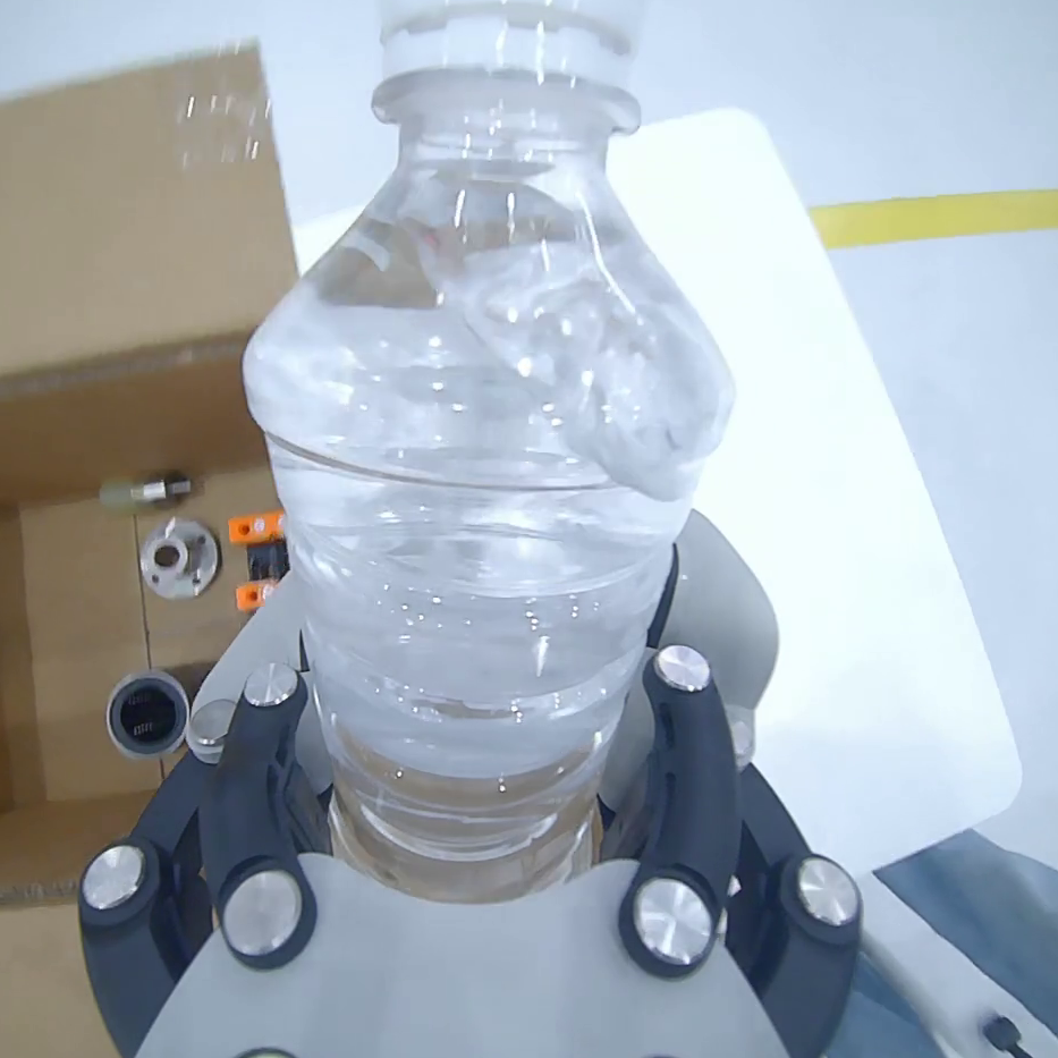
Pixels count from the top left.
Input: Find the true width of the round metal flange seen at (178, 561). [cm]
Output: My estimate is 5.5 centimeters.
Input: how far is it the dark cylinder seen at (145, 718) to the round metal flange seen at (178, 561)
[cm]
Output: Just about 10.4 centimeters.
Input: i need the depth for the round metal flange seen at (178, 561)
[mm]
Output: Somewhere near 396 millimeters.
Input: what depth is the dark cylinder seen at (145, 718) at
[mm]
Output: The depth is 353 millimeters.
